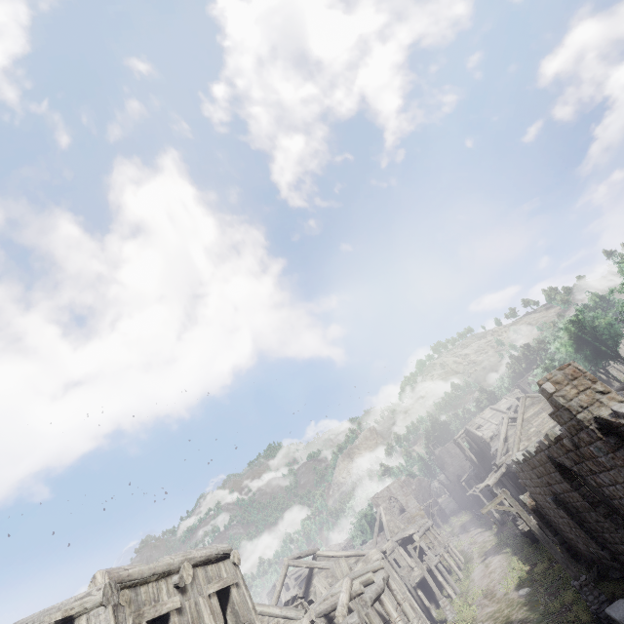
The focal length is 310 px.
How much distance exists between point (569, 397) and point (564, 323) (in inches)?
1313

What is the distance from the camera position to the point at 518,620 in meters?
15.4

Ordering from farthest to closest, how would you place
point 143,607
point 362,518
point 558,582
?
point 362,518 → point 558,582 → point 143,607

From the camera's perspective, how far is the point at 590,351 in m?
32.9

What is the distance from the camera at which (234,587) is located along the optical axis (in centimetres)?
878

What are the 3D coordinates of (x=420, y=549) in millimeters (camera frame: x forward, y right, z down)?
(36219, 12620, 27560)

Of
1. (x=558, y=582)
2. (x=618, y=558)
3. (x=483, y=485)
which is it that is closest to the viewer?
(x=618, y=558)

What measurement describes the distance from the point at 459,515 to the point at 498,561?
42.2 m

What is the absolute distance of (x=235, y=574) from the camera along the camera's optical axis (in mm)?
9203

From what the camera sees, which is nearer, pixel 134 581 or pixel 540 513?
pixel 134 581

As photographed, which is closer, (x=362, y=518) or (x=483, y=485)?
(x=483, y=485)

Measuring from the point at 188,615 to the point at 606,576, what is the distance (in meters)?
17.9

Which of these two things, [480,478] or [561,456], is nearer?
[561,456]

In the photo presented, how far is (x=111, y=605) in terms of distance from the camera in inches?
233

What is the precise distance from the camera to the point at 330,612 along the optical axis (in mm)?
13562

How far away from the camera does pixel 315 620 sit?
13562 mm

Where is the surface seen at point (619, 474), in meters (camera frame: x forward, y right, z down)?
(8.61, 8.49, 4.48)

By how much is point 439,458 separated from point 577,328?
178 feet

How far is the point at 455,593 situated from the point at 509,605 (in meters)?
12.7

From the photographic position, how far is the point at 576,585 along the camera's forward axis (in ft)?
39.9

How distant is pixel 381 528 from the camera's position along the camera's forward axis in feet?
177

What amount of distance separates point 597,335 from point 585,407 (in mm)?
31968

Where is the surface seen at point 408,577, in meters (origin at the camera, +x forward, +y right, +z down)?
(27.45, 8.45, 23.38)
